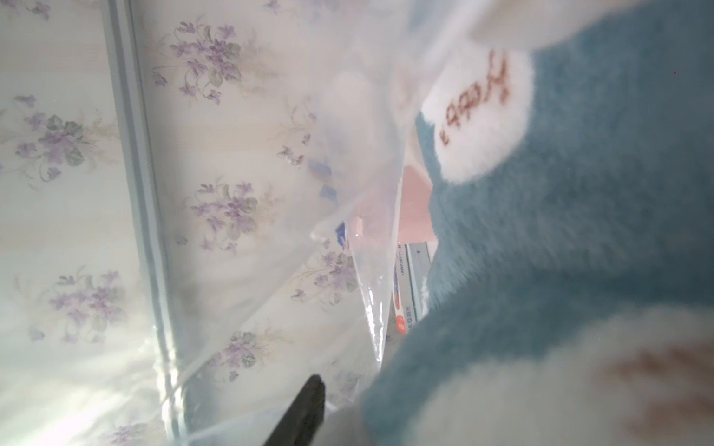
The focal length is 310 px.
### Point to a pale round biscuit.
I don't see the pale round biscuit anywhere in the frame.

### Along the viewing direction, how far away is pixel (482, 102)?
roughly 77 mm

